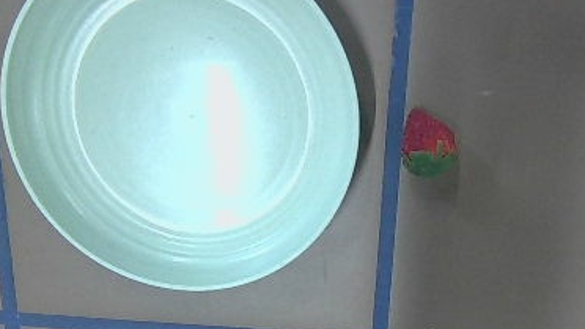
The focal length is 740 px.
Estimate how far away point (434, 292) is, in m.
0.459
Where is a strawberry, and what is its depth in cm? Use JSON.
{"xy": [428, 140], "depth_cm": 40.0}
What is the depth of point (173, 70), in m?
0.411
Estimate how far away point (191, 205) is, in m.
0.436
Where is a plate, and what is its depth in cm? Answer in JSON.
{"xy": [180, 90], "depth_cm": 41.5}
